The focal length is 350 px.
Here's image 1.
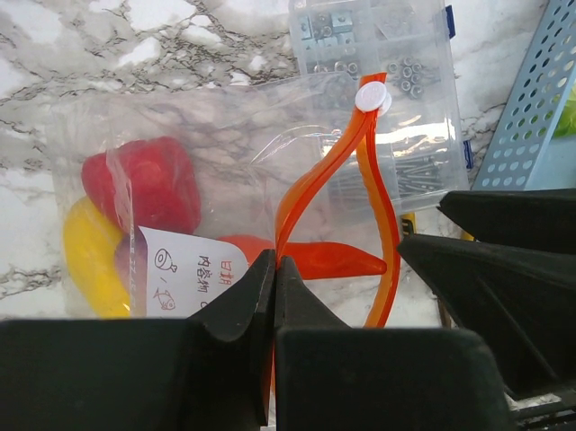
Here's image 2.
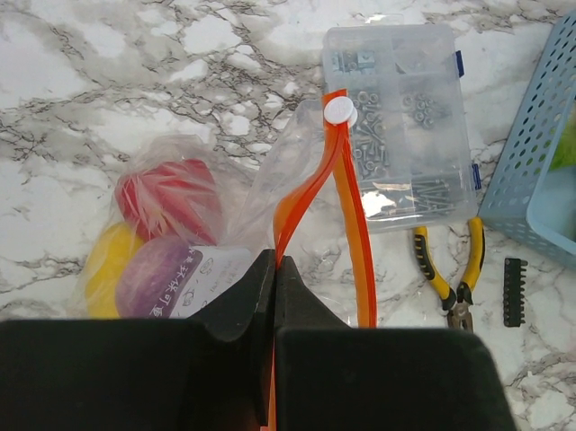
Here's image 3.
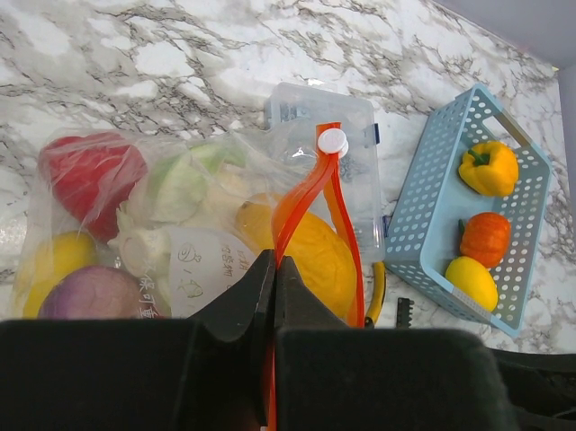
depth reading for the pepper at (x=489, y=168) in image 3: 52 cm
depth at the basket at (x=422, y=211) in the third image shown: 44 cm
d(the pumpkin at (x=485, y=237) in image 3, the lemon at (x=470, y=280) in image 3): 7 cm
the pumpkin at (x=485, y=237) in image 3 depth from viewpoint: 49 cm
